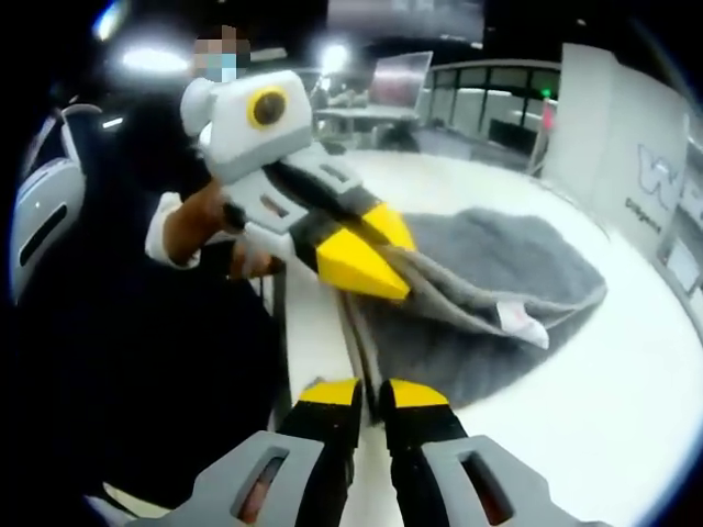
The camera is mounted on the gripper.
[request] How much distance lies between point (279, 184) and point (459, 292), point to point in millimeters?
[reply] about 126 mm
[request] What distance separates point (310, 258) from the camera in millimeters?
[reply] about 113 mm
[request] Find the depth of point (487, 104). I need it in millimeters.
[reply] about 2871 mm
